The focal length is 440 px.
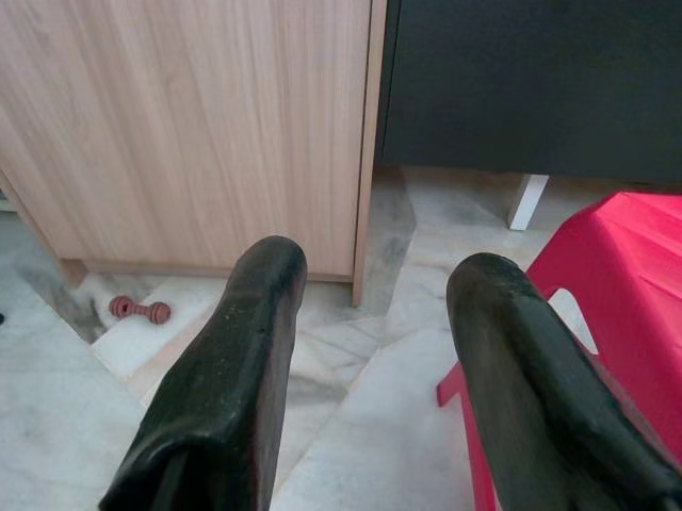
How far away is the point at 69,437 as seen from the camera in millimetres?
636

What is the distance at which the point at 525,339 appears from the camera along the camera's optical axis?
0.069m

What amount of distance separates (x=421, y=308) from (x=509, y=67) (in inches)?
17.25

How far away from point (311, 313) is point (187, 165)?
34.7cm

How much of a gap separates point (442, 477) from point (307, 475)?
0.627 feet

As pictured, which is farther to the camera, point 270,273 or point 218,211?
point 218,211

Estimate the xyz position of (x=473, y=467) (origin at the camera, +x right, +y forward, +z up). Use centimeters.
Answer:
(16.2, 53.0, -26.1)

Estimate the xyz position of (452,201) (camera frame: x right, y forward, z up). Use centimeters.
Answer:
(27.3, 107.1, 13.5)

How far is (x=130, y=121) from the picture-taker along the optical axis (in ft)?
1.895

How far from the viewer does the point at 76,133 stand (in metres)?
0.594

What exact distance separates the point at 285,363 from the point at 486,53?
68.0cm

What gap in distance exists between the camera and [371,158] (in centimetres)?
59.5

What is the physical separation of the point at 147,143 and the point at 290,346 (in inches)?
23.33

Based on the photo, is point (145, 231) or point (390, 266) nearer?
point (145, 231)

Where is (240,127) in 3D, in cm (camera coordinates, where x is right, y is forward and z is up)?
(-13.5, 57.4, 17.1)

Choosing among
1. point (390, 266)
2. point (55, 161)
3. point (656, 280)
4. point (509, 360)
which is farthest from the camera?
point (390, 266)

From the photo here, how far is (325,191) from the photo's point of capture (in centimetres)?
63.9

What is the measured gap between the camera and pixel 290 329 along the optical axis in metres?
0.094

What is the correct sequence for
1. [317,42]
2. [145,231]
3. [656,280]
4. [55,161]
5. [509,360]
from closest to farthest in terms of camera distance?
[509,360]
[656,280]
[317,42]
[55,161]
[145,231]

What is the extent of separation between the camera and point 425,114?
71.2 cm

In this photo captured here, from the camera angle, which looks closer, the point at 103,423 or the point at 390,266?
the point at 103,423

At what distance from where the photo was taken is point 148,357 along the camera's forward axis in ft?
2.398

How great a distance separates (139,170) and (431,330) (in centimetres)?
55.4
